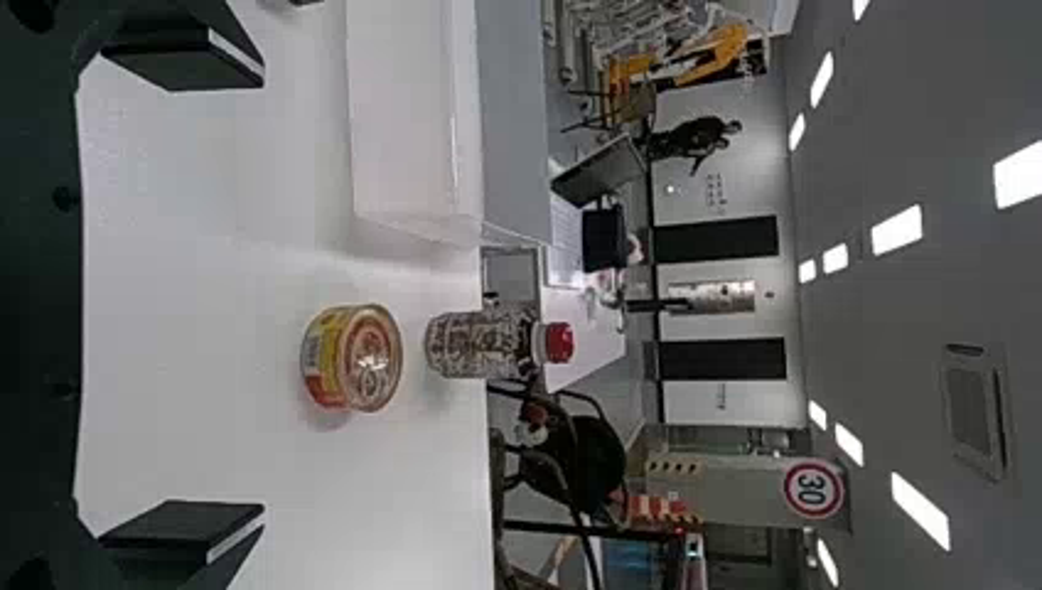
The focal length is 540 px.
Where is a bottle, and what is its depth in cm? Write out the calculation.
Location: (492, 342)
Opposite edges: (426, 342), (573, 342)
Apparent span = 573 - 426 = 147 px
Physical span ~ 14.0 cm
Depth = focal length * physical span / apparent span = 540 * 14.0 / 147 = 51.4 cm
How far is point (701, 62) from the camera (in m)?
5.743
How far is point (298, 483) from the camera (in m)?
0.349
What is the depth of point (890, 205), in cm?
459.1
